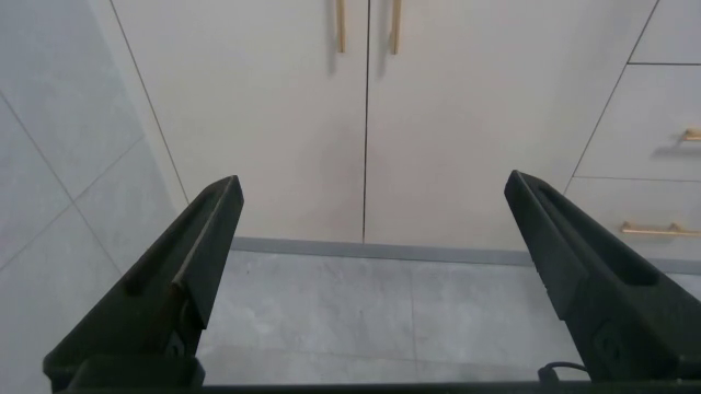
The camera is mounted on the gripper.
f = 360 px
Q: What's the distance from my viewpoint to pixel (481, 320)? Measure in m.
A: 0.828
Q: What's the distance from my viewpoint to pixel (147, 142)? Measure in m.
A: 0.694
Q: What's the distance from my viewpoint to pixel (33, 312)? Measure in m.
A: 0.485
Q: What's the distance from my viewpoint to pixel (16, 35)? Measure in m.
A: 0.439
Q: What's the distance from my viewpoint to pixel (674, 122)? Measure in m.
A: 0.612
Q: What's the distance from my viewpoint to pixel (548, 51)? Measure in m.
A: 0.541
